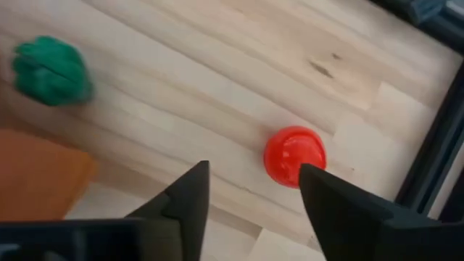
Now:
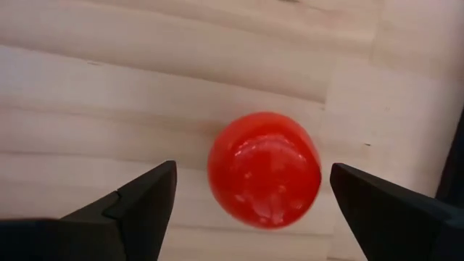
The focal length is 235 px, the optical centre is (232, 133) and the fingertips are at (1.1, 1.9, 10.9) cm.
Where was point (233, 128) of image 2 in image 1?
[283, 130]
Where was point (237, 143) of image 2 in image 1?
[286, 139]
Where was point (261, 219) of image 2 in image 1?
[290, 178]
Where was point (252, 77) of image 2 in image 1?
[296, 107]
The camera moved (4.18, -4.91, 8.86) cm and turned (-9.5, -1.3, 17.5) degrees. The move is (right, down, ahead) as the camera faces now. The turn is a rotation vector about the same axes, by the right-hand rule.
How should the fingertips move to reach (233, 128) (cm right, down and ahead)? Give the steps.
Same point in image 1: (283, 130)
Lens distortion: small
Without the rotation = (283, 130) rotated by (9.5, 1.3, -17.5) degrees = (280, 74)
Shift in y = 74 − 128 = -54 px
Pixels from centre = 74 − 133 = -59 px
Depth = (focal length × move down − pixels from centre × move ahead) / shift = (235 × (-4.91) − (-59) × 8.86) / (-54) = (-1153.85 − (-522.74)) / (-54) = -631.11 / (-54) = 11.7 cm
Right of the camera = (x − centre x) × depth / focal length = (233 − 232) × 11.7 / 235 = 0.0 cm
Down from the camera = (y − centre y) × depth / focal length = (128 − 133) × 11.7 / 235 = -0.2 cm
Offset = (right, down, depth) − fingertips = (0.0, -0.2, 11.7) − (1.1, 1.9, 10.9) = (-1.1, -2.1, 0.8) cm
Between the fingers? maybe
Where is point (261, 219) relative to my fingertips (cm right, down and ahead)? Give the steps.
Same point in image 1: (290, 178)
Lens distortion: small
Without the rotation = (290, 178) rotated by (9.5, 1.3, -17.5) degrees = (300, 119)
Shift in y = 119 − 219 = -100 px
Pixels from centre = 119 − 133 = -14 px
Depth = (focal length × move down − pixels from centre × move ahead) / shift = (235 × (-4.91) − (-14) × 8.86) / (-100) = (-1153.85 − (-124.04)) / (-100) = -1029.81 / (-100) = 10.3 cm
Right of the camera = (x − centre x) × depth / focal length = (261 − 232) × 10.3 / 235 = 1.3 cm
Down from the camera = (y − centre y) × depth / focal length = (219 − 133) × 10.3 / 235 = 3.8 cm
Offset = (right, down, depth) − fingertips = (1.3, 3.8, 10.3) − (1.1, 1.9, 10.9) = (0.2, 1.9, -0.6) cm
Between the fingers? maybe
